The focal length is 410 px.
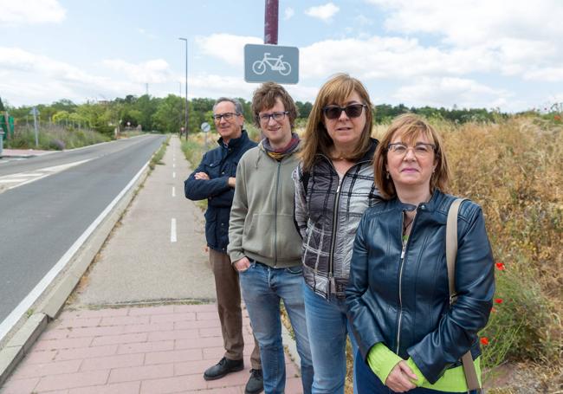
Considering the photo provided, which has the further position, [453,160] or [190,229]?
[190,229]

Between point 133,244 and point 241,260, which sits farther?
point 133,244

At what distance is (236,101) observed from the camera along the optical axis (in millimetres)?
3002

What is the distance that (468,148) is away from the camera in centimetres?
610

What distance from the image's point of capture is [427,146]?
1.56m

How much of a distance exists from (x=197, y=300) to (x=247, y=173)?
2584mm

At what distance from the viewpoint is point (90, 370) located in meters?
3.13

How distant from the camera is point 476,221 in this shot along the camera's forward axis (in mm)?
1409

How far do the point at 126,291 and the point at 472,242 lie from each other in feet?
13.9

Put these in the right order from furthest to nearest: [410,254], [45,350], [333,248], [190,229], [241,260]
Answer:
[190,229], [45,350], [241,260], [333,248], [410,254]

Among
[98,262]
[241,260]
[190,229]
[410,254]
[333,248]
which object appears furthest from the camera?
[190,229]

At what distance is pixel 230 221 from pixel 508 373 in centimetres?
208

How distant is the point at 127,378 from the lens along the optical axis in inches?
119

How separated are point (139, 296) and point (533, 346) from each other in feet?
12.4

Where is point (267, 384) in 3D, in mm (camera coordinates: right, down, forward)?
(-90, 1173, 2572)

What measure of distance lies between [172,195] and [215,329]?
29.6ft

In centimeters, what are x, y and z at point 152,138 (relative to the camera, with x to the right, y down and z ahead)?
(-2234, -1008, 7125)

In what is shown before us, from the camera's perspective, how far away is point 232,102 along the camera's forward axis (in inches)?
116

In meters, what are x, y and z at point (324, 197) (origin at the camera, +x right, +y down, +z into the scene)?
(0.20, 0.00, 1.89)

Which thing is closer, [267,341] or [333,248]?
[333,248]

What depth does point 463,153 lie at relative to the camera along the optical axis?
5.90 m

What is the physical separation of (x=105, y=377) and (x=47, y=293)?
2119 mm

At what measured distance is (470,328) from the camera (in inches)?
54.6
